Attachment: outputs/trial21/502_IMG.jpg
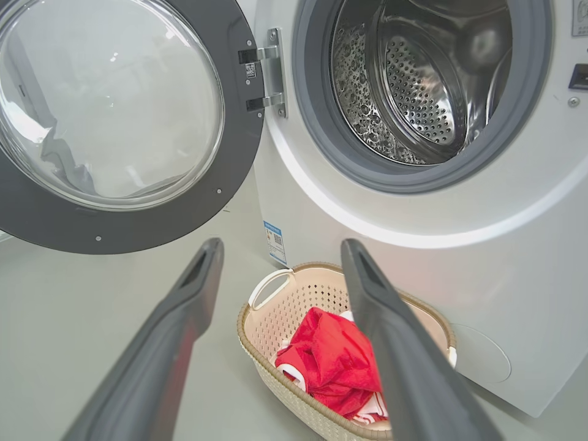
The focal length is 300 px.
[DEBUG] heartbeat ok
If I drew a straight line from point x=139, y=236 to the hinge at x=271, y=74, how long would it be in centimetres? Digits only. 33.3
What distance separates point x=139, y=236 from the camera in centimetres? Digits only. 45.9
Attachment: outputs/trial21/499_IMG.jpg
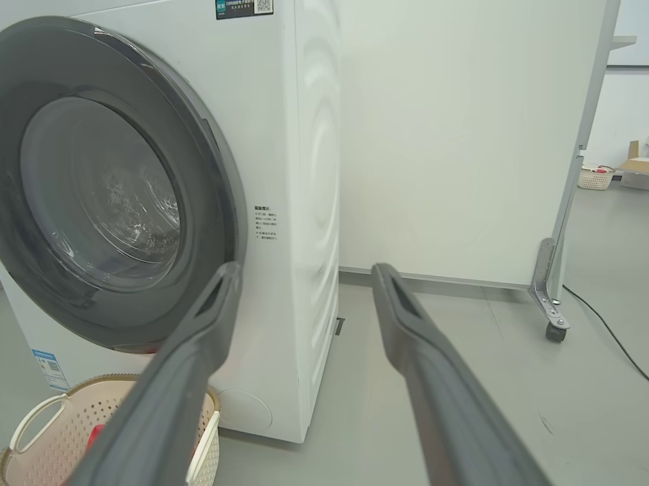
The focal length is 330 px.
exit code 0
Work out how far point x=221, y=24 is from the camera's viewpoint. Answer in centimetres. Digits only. 36.8
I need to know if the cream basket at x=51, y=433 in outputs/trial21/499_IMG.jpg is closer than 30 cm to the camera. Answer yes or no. No.
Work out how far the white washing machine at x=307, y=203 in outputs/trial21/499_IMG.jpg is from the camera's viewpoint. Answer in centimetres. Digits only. 51.1
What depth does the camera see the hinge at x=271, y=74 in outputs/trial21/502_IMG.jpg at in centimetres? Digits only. 48.8
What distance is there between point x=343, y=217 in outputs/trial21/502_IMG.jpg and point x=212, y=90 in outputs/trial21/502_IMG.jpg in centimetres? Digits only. 28.5
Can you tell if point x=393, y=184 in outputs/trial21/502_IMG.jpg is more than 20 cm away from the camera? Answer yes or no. Yes.
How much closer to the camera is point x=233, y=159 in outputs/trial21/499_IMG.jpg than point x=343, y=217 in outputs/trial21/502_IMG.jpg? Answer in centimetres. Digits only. 10.4
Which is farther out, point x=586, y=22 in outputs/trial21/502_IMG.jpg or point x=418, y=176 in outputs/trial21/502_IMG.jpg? point x=418, y=176 in outputs/trial21/502_IMG.jpg
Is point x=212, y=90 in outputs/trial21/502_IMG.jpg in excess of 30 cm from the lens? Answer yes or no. Yes.
